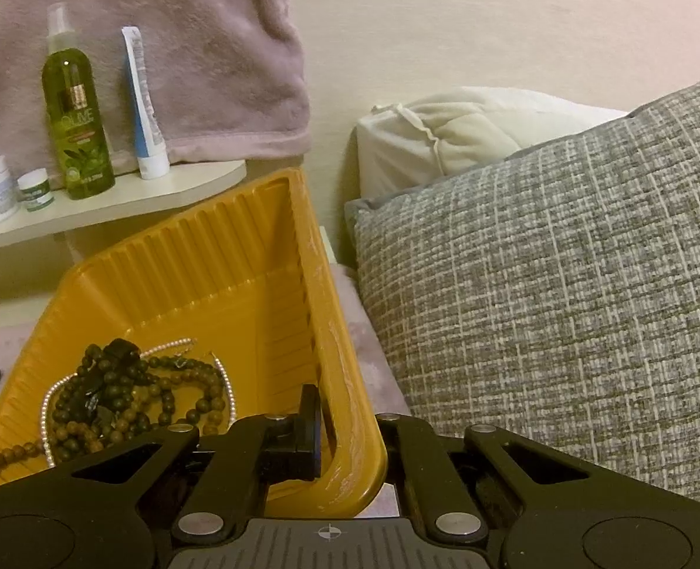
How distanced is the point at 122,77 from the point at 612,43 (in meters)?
0.557

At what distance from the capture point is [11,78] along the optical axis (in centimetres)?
28.8

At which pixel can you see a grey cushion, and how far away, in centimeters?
[592, 296], 18.9 centimeters

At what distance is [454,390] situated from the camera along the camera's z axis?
0.233m

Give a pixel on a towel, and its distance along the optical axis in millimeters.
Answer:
(96, 2), 278 millimeters

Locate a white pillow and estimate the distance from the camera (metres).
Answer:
[459,133], 0.330 metres

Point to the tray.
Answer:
(342, 356)

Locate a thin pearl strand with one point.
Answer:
(43, 423)

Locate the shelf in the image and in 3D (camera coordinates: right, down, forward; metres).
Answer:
[123,213], at (-0.180, -0.058, 0.315)

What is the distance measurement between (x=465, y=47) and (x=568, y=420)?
393mm

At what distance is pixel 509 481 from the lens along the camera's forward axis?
6.4 centimetres

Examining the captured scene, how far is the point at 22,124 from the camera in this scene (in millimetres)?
315

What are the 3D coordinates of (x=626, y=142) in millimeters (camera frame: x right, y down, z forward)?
(160, -82, 207)

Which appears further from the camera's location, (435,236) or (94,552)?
(435,236)

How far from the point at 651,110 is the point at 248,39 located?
0.315m

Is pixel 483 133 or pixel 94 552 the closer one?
pixel 94 552

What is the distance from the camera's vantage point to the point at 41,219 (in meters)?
0.306

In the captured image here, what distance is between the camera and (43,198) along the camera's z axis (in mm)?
327

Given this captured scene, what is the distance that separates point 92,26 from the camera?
0.288m

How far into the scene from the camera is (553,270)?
208 millimetres

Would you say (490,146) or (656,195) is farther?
(490,146)

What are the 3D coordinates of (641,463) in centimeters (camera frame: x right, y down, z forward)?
(12.9, 7.7, 15.0)

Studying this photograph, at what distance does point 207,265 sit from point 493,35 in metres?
0.380
